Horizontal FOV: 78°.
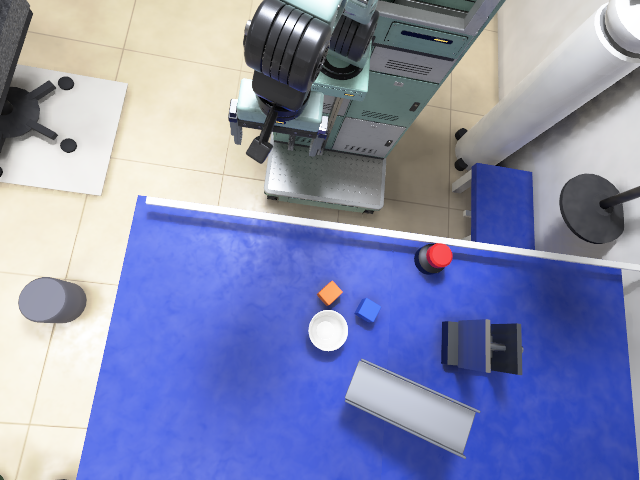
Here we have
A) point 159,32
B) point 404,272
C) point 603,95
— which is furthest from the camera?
point 159,32

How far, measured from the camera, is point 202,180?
1.96 metres

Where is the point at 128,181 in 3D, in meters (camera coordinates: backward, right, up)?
(-1.902, -0.917, 0.280)

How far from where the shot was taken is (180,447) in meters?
1.00

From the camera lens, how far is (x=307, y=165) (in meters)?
1.89

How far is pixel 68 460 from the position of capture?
1615 mm

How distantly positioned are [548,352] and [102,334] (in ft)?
5.68

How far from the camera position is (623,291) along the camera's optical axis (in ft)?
4.54

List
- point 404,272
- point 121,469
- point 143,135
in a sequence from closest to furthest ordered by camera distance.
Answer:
point 121,469, point 404,272, point 143,135

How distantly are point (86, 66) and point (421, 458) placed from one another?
2.26 metres

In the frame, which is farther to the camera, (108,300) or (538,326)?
(108,300)

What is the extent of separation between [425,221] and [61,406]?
1.87 m

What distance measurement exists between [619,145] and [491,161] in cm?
63.2

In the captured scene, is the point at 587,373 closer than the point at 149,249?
No

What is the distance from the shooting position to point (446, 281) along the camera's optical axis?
1.21 meters

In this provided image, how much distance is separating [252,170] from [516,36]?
66.24 inches

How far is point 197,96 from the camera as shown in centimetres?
205.5

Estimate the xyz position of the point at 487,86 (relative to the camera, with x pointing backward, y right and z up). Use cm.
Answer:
(-236.4, 99.7, 91.4)

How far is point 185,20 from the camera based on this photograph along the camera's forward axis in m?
2.14

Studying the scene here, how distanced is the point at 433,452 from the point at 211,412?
24.19 inches

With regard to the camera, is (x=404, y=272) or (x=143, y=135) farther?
(x=143, y=135)

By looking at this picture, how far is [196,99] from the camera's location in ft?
6.73

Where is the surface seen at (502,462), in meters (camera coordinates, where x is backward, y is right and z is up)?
(-1.120, 0.515, -0.628)
